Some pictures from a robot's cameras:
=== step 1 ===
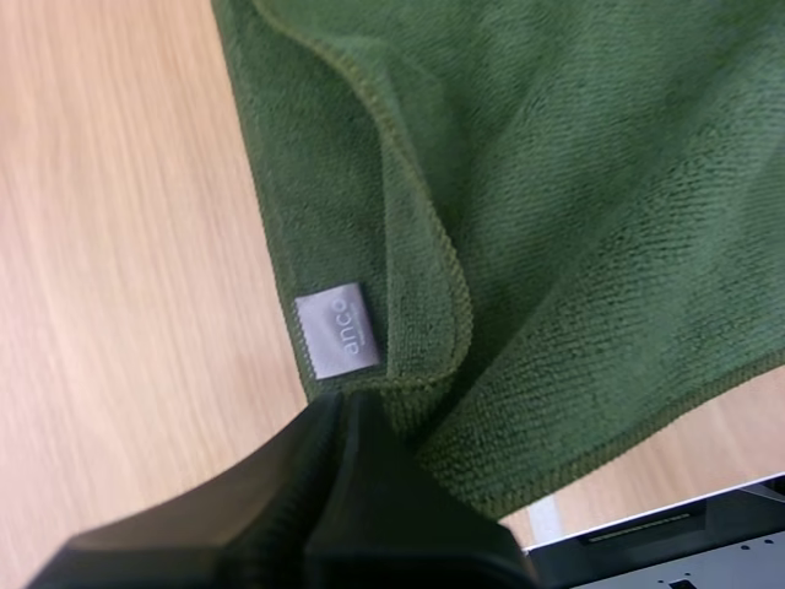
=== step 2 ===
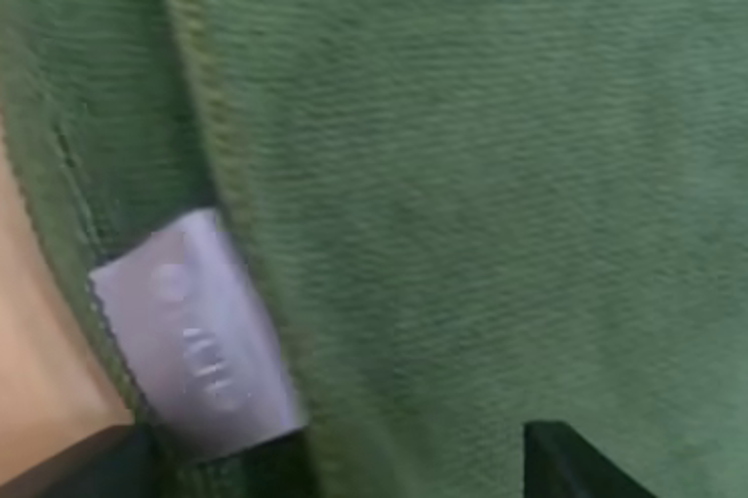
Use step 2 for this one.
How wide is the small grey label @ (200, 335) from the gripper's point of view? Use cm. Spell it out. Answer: Two centimetres.
